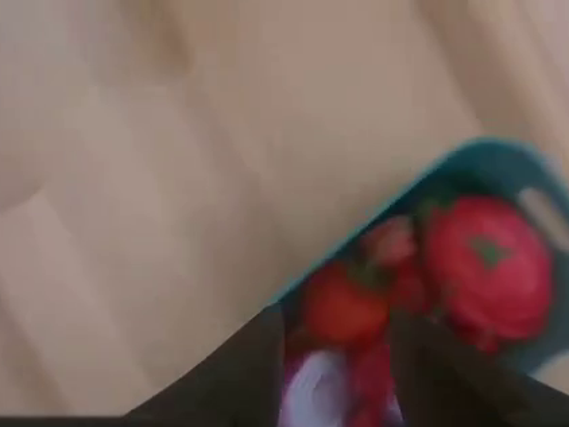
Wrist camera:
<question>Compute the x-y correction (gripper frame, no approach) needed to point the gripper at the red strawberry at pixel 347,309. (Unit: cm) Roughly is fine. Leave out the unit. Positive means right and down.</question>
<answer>(1, 3)</answer>
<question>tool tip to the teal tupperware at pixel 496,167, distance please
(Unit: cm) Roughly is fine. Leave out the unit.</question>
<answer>11</answer>
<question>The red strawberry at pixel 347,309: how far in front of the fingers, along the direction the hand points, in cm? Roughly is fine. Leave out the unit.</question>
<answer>6</answer>
